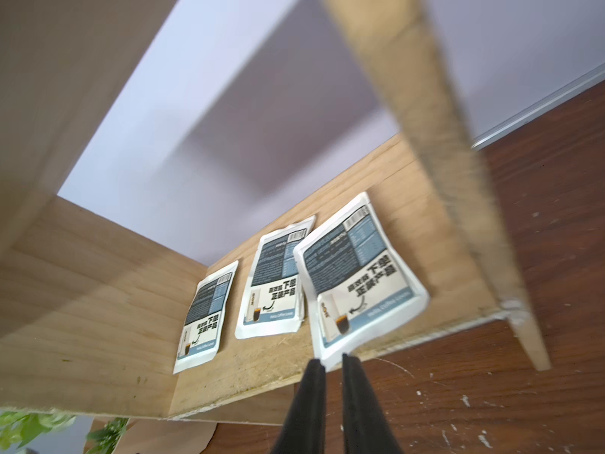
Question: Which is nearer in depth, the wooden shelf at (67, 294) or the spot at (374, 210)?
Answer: The spot at (374, 210), I think.

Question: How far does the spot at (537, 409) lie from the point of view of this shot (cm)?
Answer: Maybe 25.1 cm.

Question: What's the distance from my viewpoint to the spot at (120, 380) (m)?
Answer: Roughly 0.306 m.

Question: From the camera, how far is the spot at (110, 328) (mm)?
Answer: Its depth is about 313 mm.

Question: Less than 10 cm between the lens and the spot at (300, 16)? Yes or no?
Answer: no

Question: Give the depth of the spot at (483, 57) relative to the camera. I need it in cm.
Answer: Estimated at 34.9 cm.

